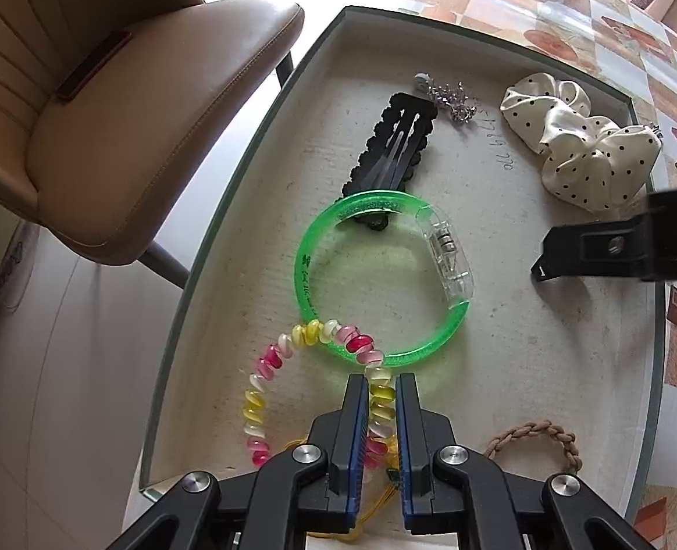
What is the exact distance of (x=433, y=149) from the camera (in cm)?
18.5

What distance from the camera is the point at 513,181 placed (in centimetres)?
17.7

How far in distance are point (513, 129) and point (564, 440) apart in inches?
6.92

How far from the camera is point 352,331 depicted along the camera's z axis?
131mm

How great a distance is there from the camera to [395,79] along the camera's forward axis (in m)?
0.20

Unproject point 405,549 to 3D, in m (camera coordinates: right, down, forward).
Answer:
(0.025, 0.118, 0.120)

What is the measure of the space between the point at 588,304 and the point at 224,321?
18.2cm

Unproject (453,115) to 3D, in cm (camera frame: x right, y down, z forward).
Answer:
(6.6, -9.6, 19.1)

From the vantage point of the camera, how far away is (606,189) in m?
0.15

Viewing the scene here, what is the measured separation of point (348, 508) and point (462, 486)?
0.086ft

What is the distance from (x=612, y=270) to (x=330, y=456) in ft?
0.42

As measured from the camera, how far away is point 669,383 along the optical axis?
138 millimetres

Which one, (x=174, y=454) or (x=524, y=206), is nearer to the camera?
(x=174, y=454)

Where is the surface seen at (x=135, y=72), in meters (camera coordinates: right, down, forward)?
(-0.317, -0.304, 0.417)

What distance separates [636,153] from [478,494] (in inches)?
7.25

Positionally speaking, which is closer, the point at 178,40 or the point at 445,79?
the point at 445,79

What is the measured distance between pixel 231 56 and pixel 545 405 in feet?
1.69

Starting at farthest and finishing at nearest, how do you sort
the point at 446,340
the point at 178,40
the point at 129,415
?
the point at 129,415, the point at 178,40, the point at 446,340

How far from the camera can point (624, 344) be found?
0.468 ft

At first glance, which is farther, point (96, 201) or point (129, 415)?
point (129, 415)

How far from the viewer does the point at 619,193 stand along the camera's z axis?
147 mm

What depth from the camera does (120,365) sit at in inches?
29.24

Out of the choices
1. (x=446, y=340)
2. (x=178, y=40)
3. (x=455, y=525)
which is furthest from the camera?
(x=178, y=40)
